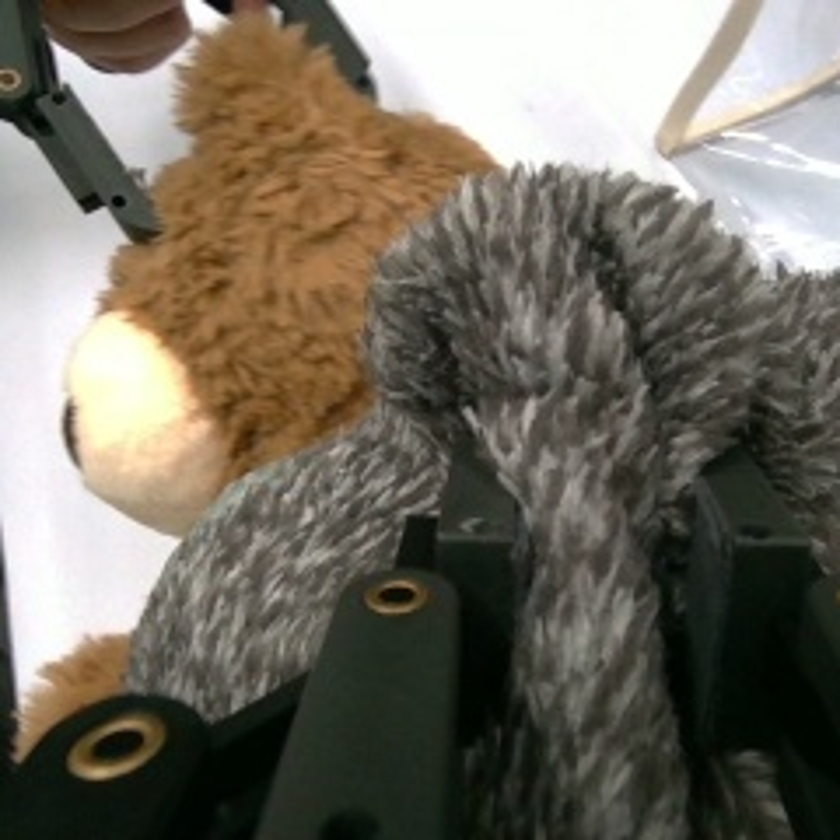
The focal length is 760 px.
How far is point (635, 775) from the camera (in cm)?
6.8
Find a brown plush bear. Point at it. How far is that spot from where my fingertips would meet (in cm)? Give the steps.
Where the fingertips would meet: at (573, 464), depth ≈ 11.2 cm
Brown plush bear: at (218, 376), depth ≈ 17.2 cm
Forward = object depth - fingertip depth = 17.2 - 11.2 = 6.0 cm
Right of the fingertips ≈ -7.6 cm
Down from the fingertips ≈ -1.6 cm
Total distance = sqrt(forward^2 + right^2 + down^2) = sqrt(6.0^2 + (-7.6)^2 + (-1.6)^2) = 9.8 cm
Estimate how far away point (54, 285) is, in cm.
31.9
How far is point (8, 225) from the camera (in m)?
0.340
